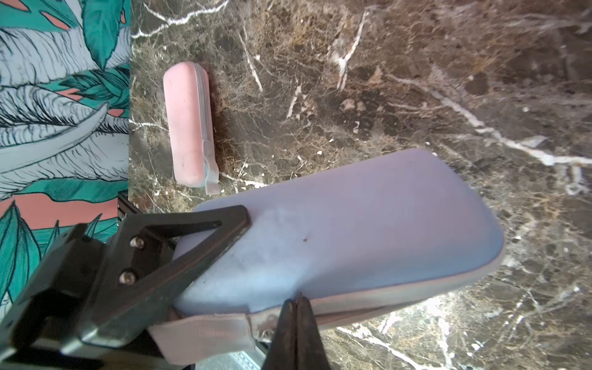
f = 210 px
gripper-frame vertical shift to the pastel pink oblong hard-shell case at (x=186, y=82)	3.3 inches up
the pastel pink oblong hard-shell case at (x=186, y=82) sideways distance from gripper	6.3 inches left
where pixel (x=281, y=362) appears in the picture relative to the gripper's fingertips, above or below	below
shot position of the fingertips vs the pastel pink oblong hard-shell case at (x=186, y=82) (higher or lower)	lower
